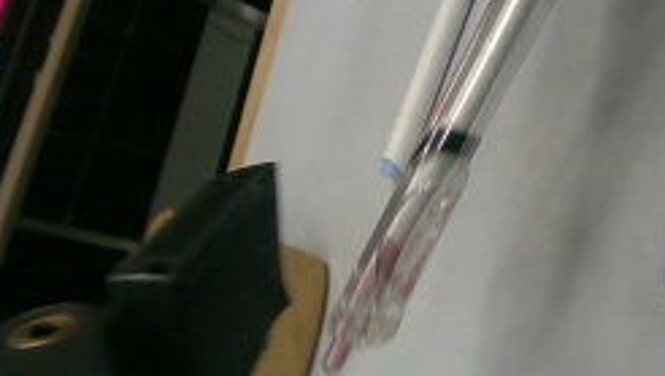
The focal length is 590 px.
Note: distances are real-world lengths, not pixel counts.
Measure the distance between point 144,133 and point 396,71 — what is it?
5.059ft

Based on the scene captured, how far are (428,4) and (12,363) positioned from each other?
0.265 meters

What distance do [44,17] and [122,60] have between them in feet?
1.710

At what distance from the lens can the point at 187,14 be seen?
1785 mm

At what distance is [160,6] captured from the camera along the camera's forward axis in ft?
5.750

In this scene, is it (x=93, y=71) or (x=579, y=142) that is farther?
(x=93, y=71)

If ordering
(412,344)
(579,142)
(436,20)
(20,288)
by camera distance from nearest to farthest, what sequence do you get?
1. (579,142)
2. (412,344)
3. (436,20)
4. (20,288)

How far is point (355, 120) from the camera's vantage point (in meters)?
0.325

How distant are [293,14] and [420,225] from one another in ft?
1.214

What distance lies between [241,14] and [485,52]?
1783mm

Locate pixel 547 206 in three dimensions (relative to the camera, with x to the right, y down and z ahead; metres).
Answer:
(0.072, 0.006, 0.189)

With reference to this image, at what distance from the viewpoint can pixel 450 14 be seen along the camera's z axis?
0.836ft

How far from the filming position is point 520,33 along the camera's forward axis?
11.1 cm

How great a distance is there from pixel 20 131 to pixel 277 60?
0.898 meters

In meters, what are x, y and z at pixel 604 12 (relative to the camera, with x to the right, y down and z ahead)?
(0.093, -0.061, 0.189)

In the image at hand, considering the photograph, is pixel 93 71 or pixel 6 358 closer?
pixel 6 358

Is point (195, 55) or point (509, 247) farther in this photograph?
point (195, 55)

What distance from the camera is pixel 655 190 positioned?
0.155 meters

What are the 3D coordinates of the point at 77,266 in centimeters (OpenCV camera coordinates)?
(-64.3, 20.0, 162.5)

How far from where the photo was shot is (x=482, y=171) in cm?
22.2

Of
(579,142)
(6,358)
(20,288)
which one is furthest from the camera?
(20,288)

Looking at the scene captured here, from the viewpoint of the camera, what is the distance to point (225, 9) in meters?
1.789

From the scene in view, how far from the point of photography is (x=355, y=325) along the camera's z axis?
0.131m
